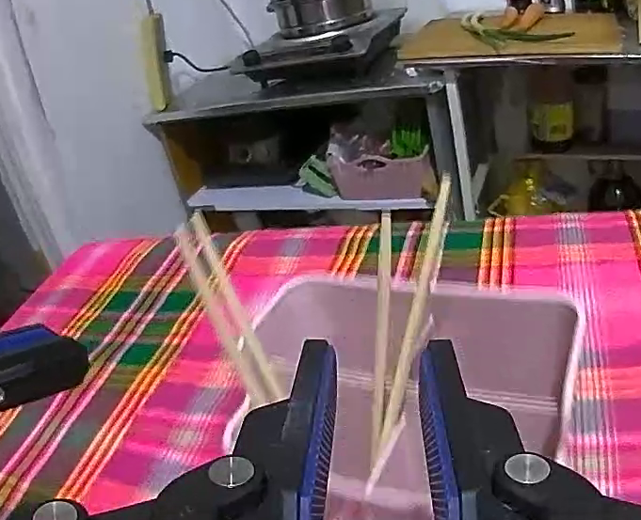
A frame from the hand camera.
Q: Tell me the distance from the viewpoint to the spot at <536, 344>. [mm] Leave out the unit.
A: 248
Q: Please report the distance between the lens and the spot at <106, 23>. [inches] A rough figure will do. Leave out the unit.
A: 47
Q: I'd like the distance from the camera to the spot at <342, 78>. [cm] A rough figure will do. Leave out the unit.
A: 116
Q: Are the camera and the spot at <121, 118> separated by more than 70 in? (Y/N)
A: N
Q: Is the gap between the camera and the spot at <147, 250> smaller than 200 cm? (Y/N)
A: Y
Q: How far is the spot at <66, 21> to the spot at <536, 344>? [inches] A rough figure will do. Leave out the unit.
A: 48
